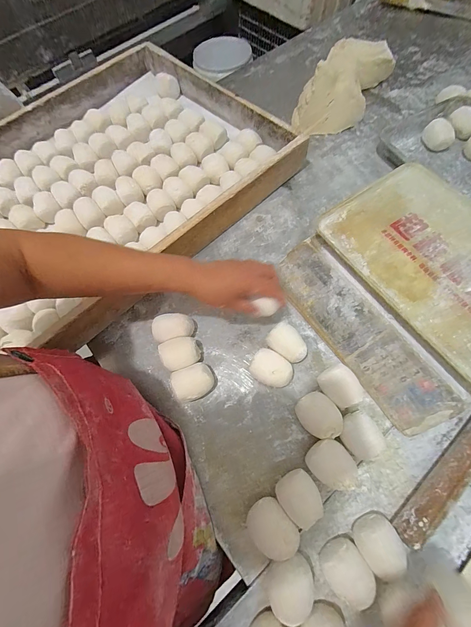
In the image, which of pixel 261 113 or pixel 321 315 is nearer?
pixel 321 315

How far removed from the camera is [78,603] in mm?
167

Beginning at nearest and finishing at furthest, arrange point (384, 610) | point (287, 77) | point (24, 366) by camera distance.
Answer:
point (24, 366)
point (384, 610)
point (287, 77)

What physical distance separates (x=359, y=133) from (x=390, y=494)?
2.419 ft

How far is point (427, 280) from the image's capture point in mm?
392

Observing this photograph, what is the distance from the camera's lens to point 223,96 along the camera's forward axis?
61.2 cm

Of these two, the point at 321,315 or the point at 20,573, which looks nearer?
the point at 20,573

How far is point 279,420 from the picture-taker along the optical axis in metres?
0.419

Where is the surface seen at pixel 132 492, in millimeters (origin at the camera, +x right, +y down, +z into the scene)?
(-94, 164, 248)

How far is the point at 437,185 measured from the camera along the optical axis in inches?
17.94

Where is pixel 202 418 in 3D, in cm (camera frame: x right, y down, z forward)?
(-5.1, 16.6, 42.6)

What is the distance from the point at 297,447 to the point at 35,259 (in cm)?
42.7

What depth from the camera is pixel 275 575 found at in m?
0.326

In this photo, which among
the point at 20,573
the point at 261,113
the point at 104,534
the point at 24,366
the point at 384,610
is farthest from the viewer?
the point at 261,113

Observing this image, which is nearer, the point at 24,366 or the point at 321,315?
the point at 24,366

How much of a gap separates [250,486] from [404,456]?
228 mm

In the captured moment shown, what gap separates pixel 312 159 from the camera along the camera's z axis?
629 mm

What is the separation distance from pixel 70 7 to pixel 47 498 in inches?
70.13

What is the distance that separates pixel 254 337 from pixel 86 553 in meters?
0.339

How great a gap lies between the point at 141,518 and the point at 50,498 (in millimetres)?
84

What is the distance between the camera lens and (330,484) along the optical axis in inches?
14.13

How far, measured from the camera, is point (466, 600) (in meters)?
0.263

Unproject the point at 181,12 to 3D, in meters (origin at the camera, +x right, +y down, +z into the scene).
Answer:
(-0.274, -1.521, 1.370)
